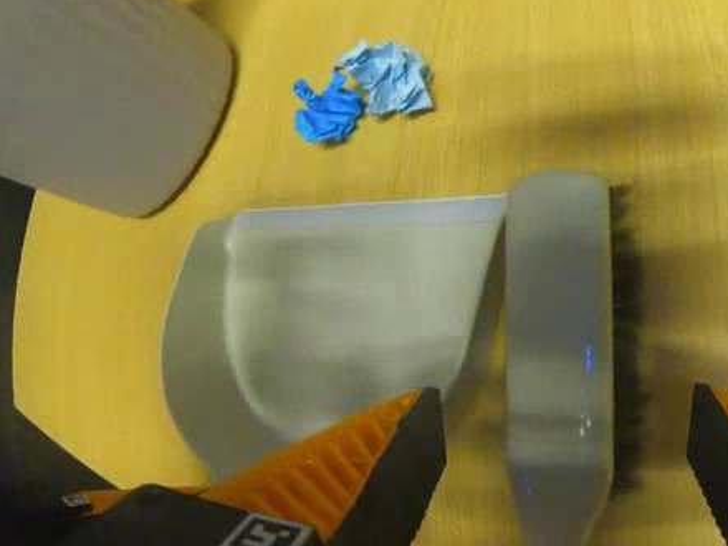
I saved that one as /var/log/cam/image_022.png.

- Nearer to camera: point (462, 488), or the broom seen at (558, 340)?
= broom seen at (558, 340)
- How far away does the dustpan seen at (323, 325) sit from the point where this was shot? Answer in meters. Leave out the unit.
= 0.276
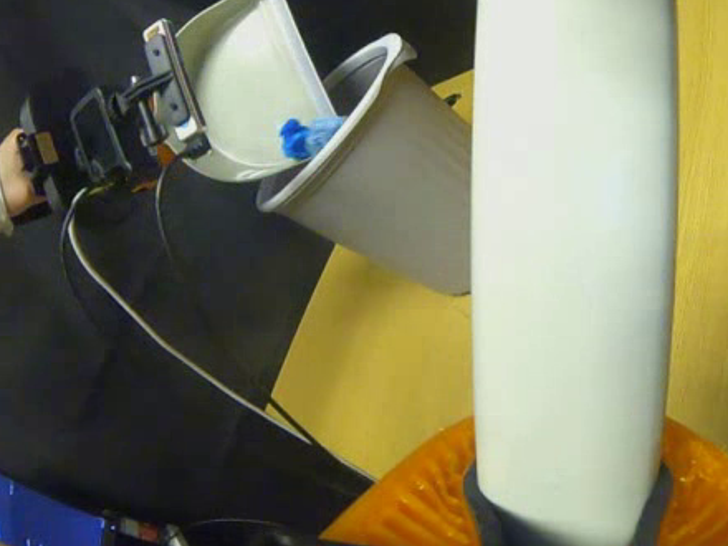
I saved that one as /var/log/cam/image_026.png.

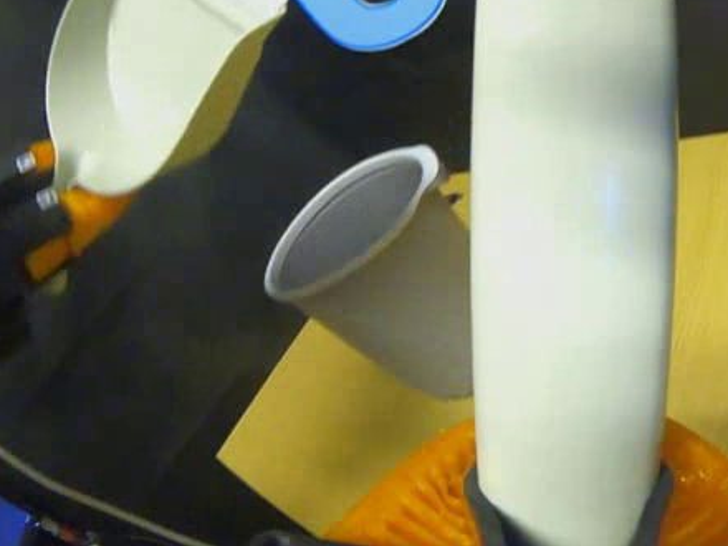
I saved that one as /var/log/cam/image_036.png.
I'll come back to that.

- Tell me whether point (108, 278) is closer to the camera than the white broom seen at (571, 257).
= nope
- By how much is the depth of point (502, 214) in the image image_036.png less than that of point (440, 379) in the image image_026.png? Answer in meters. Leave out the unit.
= 0.473
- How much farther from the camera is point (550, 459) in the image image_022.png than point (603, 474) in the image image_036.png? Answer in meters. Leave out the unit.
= 0.069
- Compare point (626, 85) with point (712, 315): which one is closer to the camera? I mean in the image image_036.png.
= point (626, 85)
